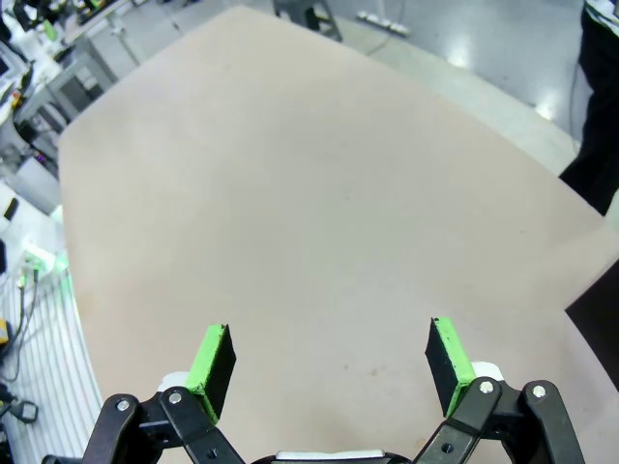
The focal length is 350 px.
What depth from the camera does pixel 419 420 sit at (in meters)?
0.273

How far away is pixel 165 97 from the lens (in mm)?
639

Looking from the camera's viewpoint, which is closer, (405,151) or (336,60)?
(405,151)

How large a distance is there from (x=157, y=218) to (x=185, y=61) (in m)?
0.448

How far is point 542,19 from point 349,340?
2.939 meters

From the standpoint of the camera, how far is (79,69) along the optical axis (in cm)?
155.6

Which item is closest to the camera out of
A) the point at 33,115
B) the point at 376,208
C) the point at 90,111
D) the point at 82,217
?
the point at 376,208

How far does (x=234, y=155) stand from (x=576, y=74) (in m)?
2.242

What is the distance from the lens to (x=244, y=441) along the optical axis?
0.302m

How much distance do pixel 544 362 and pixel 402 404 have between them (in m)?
0.140

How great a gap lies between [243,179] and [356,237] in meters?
0.181

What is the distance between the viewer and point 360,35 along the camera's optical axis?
210.0 cm

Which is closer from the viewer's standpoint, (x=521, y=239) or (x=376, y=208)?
(x=521, y=239)

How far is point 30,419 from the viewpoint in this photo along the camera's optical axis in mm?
511

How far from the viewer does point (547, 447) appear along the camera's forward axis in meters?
0.062

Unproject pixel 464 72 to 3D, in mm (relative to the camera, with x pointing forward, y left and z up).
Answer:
(1733, -894, 970)

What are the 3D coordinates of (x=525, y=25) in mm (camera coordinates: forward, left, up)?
(1870, -1573, 1564)

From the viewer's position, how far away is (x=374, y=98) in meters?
0.473

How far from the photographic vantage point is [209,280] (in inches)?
15.72

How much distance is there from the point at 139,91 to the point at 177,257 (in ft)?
1.643

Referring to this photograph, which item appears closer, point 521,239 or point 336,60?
point 521,239

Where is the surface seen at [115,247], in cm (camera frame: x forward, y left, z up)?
(47.1, 28.9, -1.1)

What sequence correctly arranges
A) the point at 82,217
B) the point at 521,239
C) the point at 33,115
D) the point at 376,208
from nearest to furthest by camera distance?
the point at 521,239, the point at 376,208, the point at 82,217, the point at 33,115
